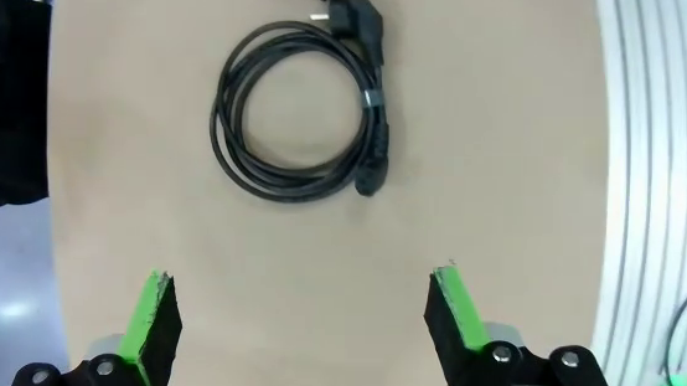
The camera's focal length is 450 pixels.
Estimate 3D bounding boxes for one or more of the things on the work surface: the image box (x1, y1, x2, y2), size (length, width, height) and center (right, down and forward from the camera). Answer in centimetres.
coiled black power cable: [210, 21, 389, 204]; [16.5, 15.6, 2.2]; [-4.1, -6.9, 37.2] cm

